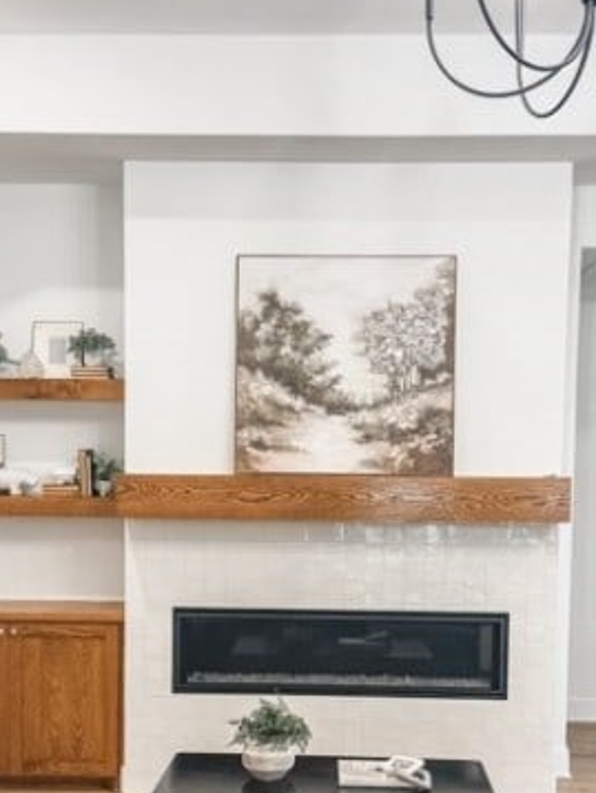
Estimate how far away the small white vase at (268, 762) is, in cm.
371.9
